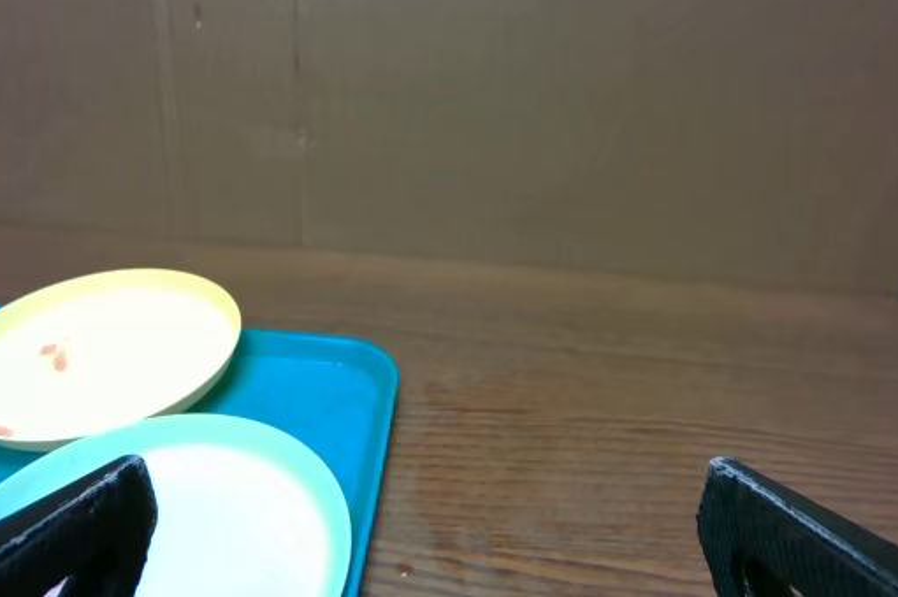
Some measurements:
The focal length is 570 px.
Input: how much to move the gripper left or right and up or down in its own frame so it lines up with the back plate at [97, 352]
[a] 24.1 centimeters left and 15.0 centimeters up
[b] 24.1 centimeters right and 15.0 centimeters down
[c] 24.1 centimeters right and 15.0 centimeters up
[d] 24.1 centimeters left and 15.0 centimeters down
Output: d
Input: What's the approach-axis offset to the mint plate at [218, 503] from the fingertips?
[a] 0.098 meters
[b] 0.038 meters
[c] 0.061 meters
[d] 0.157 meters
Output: d
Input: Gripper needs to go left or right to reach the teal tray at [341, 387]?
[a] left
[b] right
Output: a
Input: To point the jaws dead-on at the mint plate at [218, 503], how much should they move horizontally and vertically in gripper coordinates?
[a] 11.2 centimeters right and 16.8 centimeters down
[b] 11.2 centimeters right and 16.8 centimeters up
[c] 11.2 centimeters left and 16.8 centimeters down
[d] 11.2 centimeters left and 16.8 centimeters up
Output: c
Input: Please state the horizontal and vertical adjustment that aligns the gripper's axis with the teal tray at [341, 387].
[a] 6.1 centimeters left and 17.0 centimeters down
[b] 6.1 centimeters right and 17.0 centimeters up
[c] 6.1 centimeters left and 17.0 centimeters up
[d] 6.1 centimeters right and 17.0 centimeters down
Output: a
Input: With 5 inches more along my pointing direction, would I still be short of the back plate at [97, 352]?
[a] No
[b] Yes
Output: b
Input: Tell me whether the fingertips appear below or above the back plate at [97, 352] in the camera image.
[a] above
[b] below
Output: b
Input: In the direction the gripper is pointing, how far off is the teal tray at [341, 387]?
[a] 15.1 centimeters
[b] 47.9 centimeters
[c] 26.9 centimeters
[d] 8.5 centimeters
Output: c
